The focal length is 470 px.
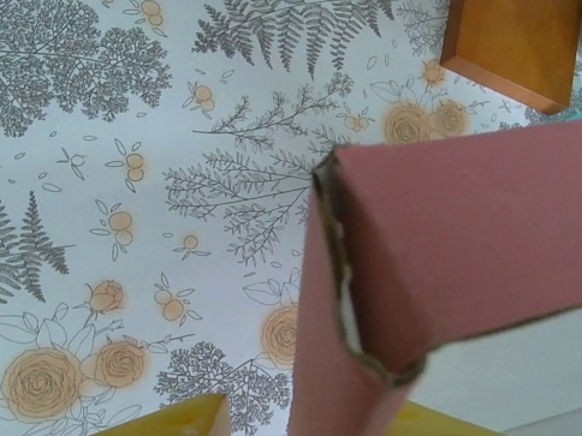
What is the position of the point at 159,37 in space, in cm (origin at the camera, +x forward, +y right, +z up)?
(29.4, -8.2, 11.2)

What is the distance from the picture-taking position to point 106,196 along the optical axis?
273mm

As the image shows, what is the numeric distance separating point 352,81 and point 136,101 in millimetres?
152

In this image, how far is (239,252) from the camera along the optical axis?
0.299 m

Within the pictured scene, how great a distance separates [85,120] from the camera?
0.896 feet

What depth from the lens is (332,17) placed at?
341 millimetres

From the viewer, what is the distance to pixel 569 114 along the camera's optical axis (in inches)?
16.49

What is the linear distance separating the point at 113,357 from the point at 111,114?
143 millimetres

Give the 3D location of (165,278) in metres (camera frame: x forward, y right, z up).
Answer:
(0.280, -0.076, -0.036)

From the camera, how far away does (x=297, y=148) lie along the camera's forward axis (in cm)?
32.1

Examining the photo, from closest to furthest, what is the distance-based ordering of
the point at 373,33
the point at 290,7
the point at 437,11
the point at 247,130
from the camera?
the point at 247,130
the point at 290,7
the point at 373,33
the point at 437,11

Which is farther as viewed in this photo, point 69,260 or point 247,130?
point 247,130

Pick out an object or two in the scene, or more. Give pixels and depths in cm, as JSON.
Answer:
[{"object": "wooden block", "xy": [514, 27], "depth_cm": 38.1}]

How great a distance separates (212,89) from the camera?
30.3 cm

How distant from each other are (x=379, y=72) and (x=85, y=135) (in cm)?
20.9

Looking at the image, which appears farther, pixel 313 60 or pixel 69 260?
pixel 313 60

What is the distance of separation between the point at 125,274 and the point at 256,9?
0.194m

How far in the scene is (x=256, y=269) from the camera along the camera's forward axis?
0.990 ft
